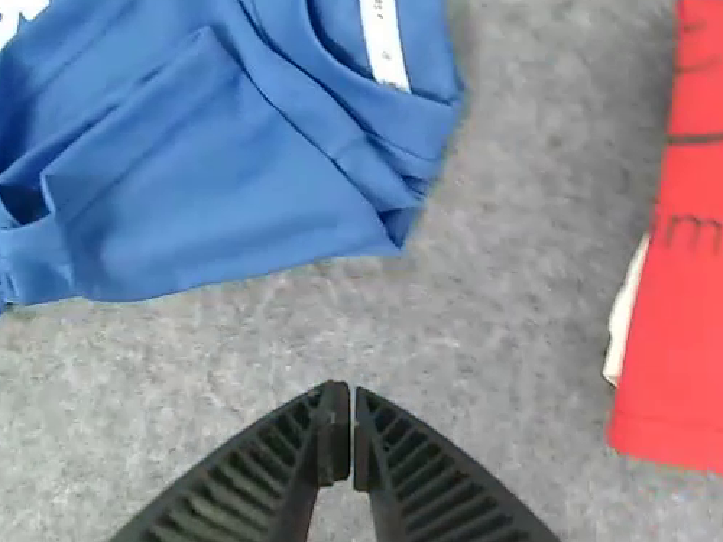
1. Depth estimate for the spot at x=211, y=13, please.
22.8 centimetres
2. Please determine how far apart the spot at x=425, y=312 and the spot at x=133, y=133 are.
12.4 centimetres
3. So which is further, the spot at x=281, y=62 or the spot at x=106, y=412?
The spot at x=106, y=412
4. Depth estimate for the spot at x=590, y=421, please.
26.5 centimetres
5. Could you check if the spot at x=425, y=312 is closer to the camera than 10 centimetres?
No
